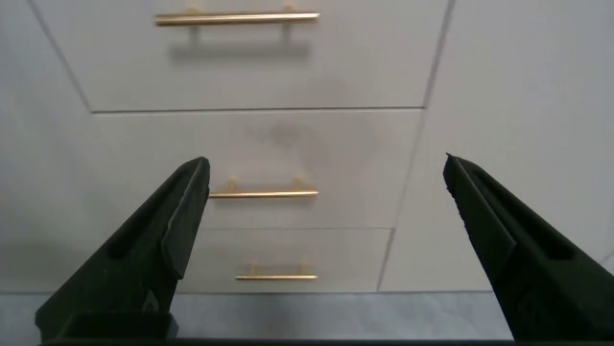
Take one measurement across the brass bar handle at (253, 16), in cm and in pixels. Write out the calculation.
Real span ~ 14.3 cm
Edges: (154, 18), (319, 15)
Span in pixels = sqrt((319 - 154)**2 + (18 - 15)**2) = 165 px
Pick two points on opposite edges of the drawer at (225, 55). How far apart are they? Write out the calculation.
Real span ~ 37.8 cm
Edges: (63, 55), (434, 55)
Span in pixels = 434 - 63 = 371 px
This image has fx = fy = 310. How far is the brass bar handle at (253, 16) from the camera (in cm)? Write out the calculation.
Depth = focal length * real span / span in pixels = 310 * 14.3 / 165 = 26.9 cm
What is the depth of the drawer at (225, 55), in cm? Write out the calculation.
Depth = focal length * real span / span in pixels = 310 * 37.8 / 371 = 31.6 cm
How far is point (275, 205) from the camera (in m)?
0.483
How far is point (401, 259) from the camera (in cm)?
60.5
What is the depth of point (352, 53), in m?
0.317
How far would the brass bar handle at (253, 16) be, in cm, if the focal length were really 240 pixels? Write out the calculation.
Depth = focal length * real span / span in pixels = 240 * 14.3 / 165 = 20.8 cm
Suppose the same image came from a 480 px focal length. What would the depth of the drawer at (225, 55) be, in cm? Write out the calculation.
Depth = focal length * real span / span in pixels = 480 * 37.8 / 371 = 48.9 cm
